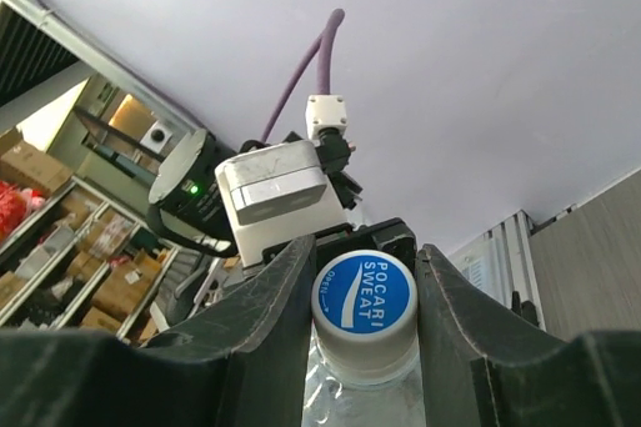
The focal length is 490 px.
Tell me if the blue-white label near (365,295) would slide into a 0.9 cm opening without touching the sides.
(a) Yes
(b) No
b
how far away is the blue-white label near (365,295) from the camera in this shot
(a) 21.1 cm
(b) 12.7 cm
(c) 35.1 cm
b
